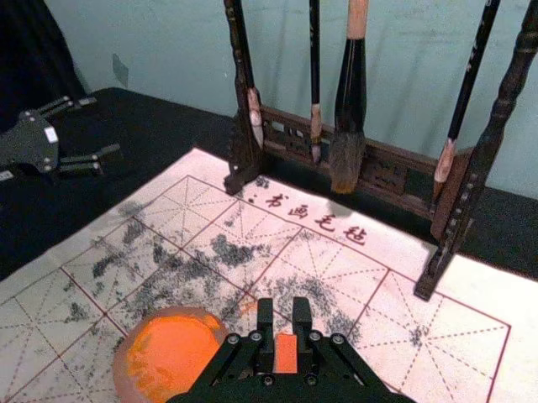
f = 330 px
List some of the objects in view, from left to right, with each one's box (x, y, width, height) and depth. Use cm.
1. white calligraphy felt mat: [0, 149, 538, 254]; 38.0 cm
2. orange paint dish: [113, 307, 115, 96]; 26.4 cm
3. wooden brush stand: [224, 0, 314, 301]; 29.9 cm
4. calligraphy brush: [233, 0, 31, 149]; 36.5 cm
5. calligraphy brush: [309, 0, 13, 164]; 30.8 cm
6. calligraphy brush: [329, 0, 39, 193]; 27.7 cm
7. calligraphy brush: [433, 0, 67, 202]; 24.4 cm

